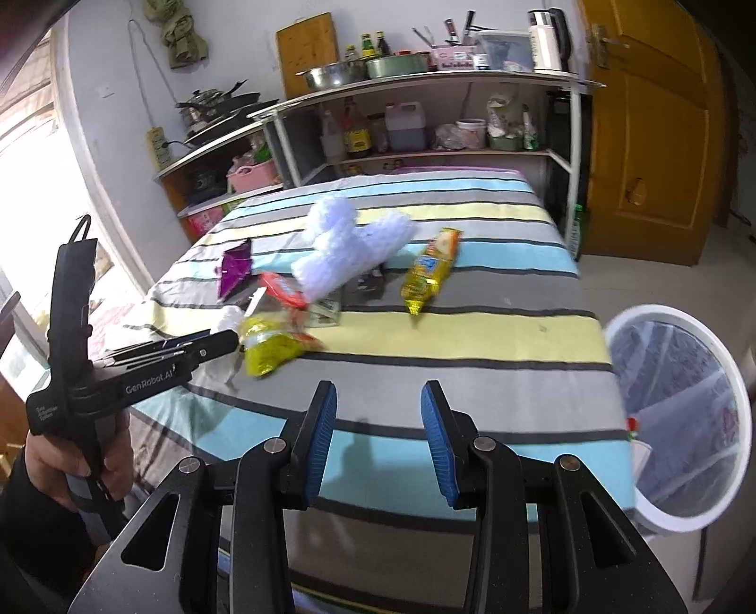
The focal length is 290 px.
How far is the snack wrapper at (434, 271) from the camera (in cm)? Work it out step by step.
True span ≈ 3.0 cm
Endpoints: (415, 261), (446, 278)
Apparent span = √((446 - 415)² + (278 - 261)²) = 35 px
Distance from the camera = focal length · true span / apparent span = 290 · 3.0 / 35 = 24.9 cm
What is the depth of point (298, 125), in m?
0.95
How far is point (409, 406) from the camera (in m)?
0.17
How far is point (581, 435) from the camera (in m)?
0.12
